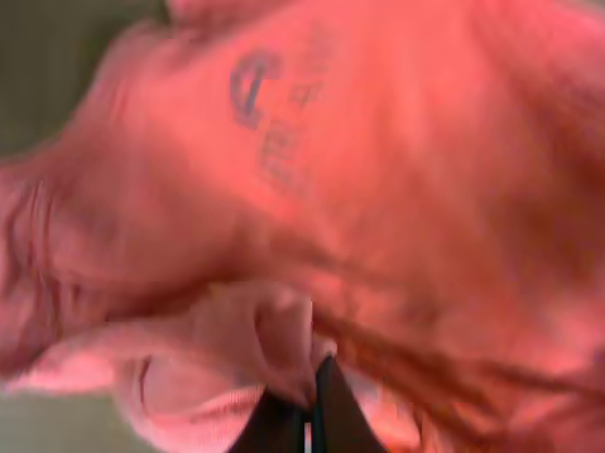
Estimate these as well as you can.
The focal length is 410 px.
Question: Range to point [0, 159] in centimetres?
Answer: About 21.1 cm from the camera.

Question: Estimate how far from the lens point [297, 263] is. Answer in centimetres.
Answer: Depth: 23.6 cm.

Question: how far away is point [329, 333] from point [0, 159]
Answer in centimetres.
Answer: They're about 19.5 cm apart.

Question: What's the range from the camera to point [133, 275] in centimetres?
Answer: Its depth is about 21.2 cm.

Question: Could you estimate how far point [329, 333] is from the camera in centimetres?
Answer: About 23.3 cm.

